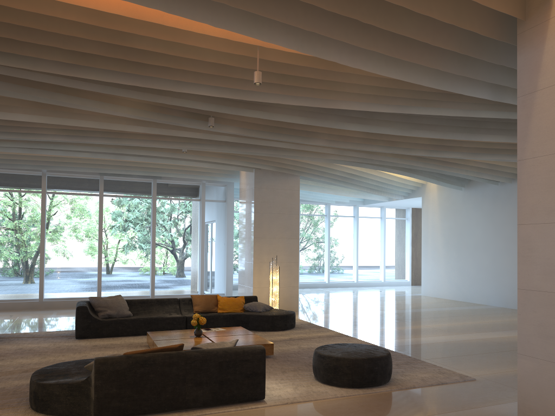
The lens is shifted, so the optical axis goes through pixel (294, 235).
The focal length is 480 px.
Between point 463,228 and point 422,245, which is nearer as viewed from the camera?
point 463,228

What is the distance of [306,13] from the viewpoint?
432cm

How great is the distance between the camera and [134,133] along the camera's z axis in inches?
345

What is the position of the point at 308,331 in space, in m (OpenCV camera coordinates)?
(0.28, 1.85, 9.27)

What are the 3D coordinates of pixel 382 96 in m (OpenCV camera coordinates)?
(1.20, -1.88, 6.49)

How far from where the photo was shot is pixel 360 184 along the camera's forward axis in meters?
14.8

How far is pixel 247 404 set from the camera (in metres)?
4.92

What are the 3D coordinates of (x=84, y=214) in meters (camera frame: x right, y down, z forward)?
(-5.61, -0.56, 12.89)

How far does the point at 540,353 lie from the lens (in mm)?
4422

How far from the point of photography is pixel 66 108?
7.32 m

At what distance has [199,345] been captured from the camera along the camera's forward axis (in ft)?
16.5

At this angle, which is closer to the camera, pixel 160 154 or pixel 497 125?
pixel 497 125

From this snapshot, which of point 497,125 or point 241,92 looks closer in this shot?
point 241,92

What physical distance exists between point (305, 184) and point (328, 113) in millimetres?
8099

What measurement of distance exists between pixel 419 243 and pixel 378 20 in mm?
18199

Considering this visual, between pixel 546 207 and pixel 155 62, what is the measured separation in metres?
4.34

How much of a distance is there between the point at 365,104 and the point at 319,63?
0.96 metres

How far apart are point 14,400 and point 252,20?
448 centimetres

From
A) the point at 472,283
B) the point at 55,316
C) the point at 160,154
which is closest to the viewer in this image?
the point at 160,154

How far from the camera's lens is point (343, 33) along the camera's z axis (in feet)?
14.9

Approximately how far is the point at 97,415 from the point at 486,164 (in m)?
10.6

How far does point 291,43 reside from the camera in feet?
14.9

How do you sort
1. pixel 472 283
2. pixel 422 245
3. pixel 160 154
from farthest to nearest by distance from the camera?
pixel 422 245 > pixel 472 283 > pixel 160 154
